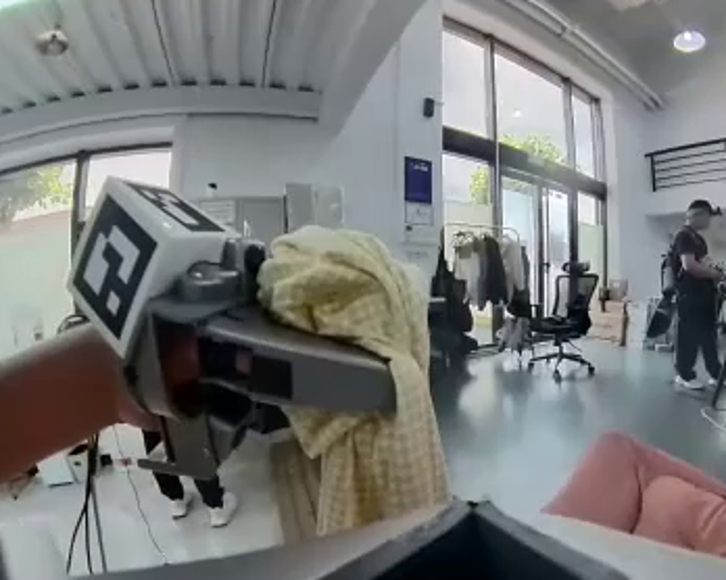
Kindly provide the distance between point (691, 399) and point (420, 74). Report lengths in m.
4.16
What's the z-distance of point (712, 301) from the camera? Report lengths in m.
1.53
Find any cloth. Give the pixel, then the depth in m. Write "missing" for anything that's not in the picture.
(395, 451), 0.14 m
